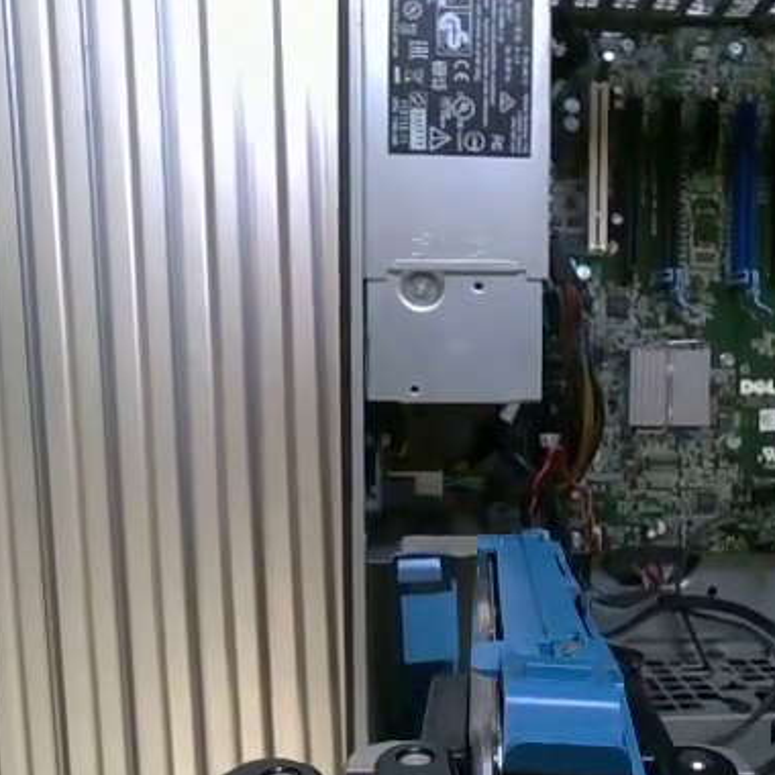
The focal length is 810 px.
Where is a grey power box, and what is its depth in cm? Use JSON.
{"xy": [457, 49], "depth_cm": 27.9}
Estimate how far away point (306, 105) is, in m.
0.445
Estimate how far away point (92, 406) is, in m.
0.452
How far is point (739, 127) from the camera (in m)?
0.430
